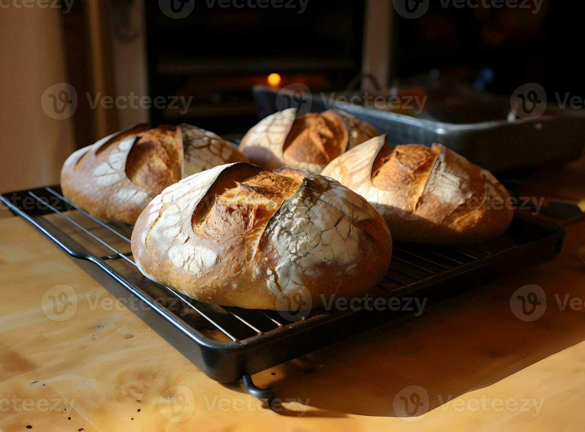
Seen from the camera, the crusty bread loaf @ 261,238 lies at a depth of 70.0 centimeters.
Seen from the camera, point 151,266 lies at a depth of 74.6 centimeters.
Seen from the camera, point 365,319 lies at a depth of 69.4 centimeters.
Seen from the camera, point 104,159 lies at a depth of 94.7 centimeters.
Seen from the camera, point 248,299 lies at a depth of 70.1 centimeters.
